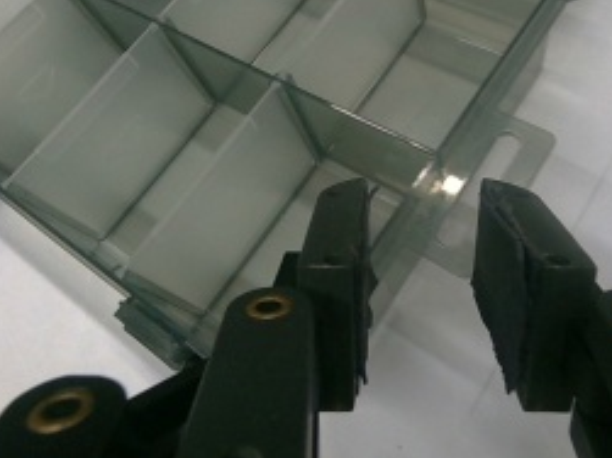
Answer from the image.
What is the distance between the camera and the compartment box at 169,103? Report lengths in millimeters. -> Around 178 millimeters.
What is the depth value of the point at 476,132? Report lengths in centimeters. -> Around 12 centimeters.
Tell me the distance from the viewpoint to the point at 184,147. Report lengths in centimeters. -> Around 19 centimeters.
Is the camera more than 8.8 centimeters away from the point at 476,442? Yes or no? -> Yes.
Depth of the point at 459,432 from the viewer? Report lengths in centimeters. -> Around 13 centimeters.
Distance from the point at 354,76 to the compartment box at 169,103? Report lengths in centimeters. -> Around 6 centimeters.
